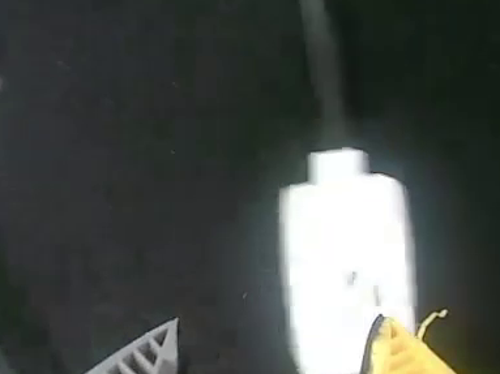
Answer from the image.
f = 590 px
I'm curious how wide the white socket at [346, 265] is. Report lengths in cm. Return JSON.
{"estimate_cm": 3.8}
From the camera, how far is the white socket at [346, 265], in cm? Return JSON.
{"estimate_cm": 17.1}
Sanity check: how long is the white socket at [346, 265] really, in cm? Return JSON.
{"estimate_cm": 6.5}
